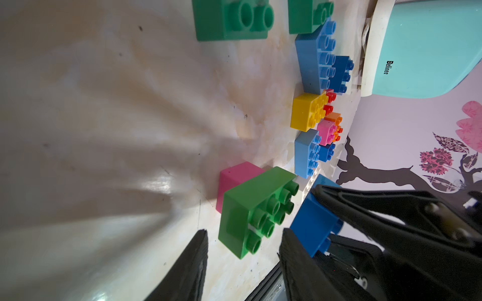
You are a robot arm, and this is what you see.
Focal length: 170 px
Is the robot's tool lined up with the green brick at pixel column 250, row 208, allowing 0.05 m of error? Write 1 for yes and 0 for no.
1
